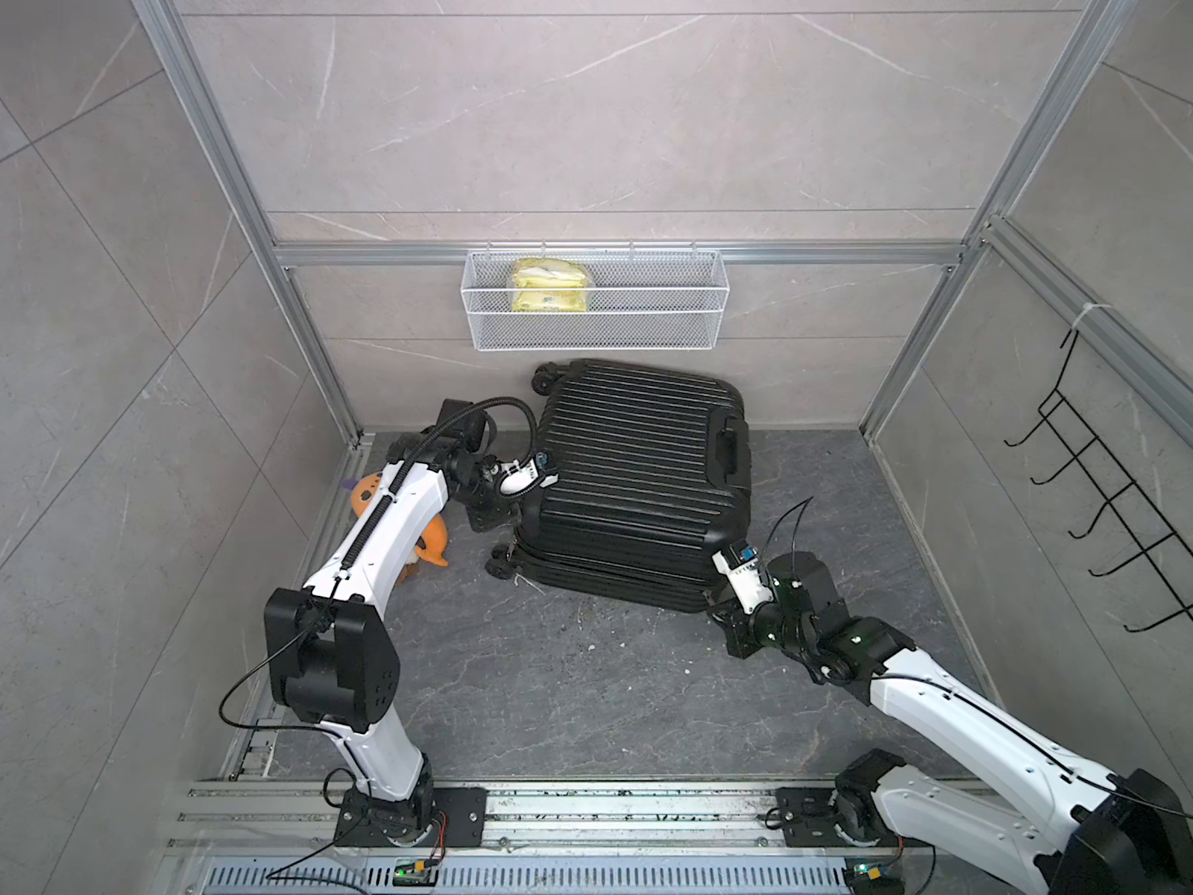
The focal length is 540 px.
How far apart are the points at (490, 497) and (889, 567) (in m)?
0.76
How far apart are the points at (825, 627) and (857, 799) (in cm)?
22.6
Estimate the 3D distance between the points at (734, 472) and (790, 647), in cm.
30.7
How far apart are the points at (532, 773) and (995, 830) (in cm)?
55.2
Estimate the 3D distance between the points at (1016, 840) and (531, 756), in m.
0.57
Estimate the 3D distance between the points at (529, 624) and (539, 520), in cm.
23.2
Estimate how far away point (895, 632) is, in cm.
58.7
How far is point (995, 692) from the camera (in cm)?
91.5
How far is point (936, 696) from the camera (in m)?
0.52
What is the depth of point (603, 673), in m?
0.89
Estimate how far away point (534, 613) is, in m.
0.95
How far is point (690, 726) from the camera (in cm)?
83.4
